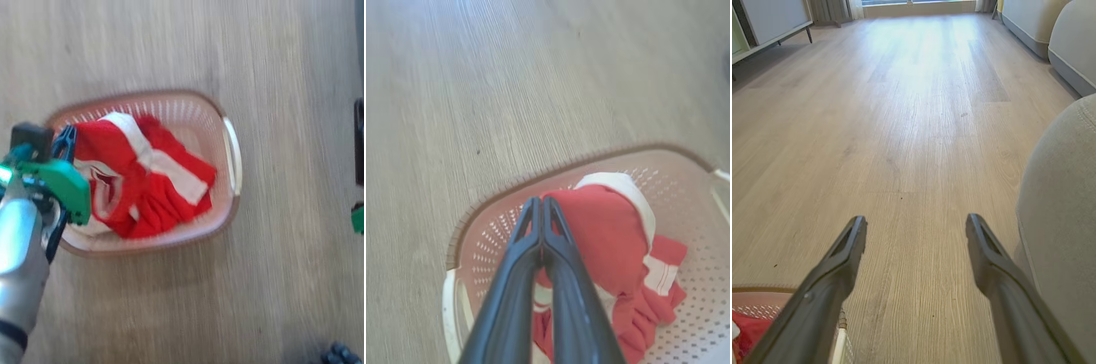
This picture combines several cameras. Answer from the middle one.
Farther one, the spot at pixel [510, 172] or the spot at pixel [486, 228]?
=> spot at pixel [510, 172]
Out of the spot at pixel [704, 36] and the spot at pixel [567, 134], which is closer in?
=> spot at pixel [567, 134]
If I drew a straight line from the spot at pixel [509, 69] to the spot at pixel [567, 134], how long would it be? Answer in m.
=> 0.185
Let me know whether the spot at pixel [699, 52] is farther from the camera than 0.8 m.
=> No
